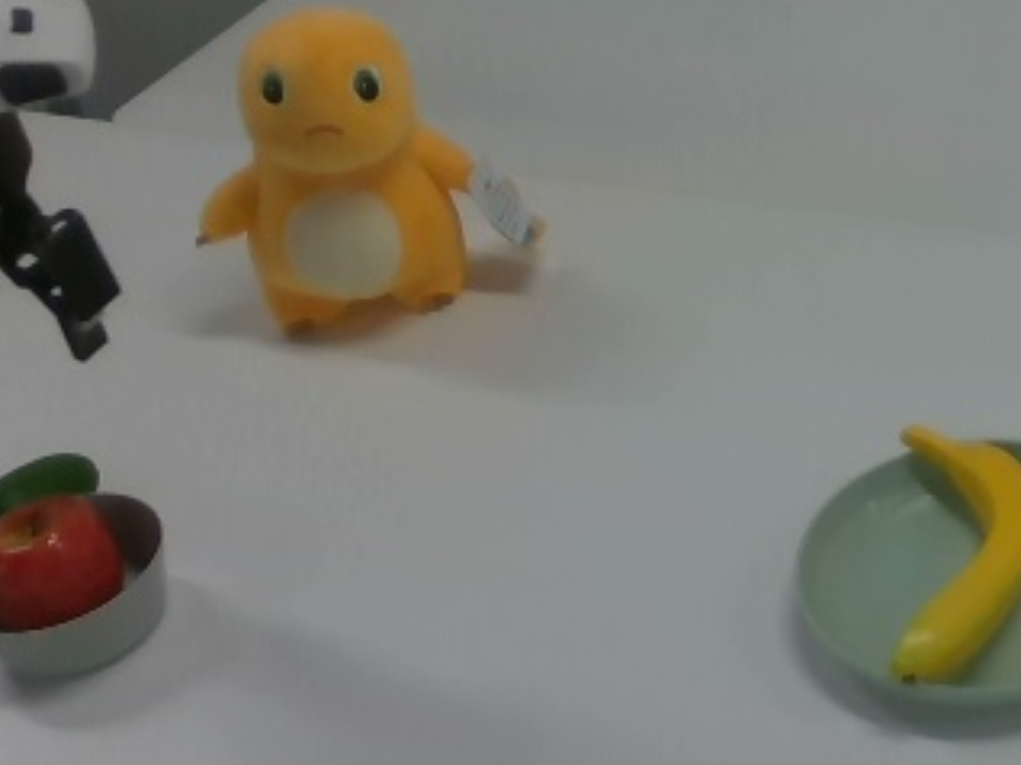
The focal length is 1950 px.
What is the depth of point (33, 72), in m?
0.975
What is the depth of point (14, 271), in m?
1.051
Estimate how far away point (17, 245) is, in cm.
104.4
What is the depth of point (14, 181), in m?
1.027
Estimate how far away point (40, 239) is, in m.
1.019
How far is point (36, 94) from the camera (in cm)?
98.5
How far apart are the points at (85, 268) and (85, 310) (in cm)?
2.3
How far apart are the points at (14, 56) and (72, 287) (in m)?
0.135
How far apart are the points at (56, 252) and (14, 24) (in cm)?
12.2
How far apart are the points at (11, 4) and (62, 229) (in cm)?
11.9
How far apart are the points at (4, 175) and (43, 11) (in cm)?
8.9
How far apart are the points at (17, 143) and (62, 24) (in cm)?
7.5
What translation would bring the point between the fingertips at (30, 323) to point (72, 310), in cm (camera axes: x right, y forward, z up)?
4.7, -7.2, 0.8
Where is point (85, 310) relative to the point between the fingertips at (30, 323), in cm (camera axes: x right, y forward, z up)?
5.5, -7.3, 0.8
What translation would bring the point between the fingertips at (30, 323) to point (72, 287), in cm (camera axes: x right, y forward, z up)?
5.1, -8.4, 2.0
